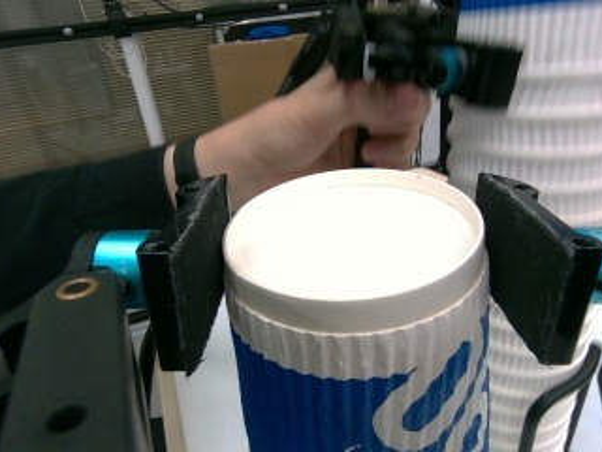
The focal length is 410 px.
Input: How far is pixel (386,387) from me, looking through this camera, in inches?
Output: Depth: 3.1 inches.
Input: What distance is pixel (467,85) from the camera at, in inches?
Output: 6.1 inches, roughly.
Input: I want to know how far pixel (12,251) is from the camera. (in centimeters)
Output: Maybe 30.0 centimeters.
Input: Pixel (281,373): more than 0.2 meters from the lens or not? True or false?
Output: False.
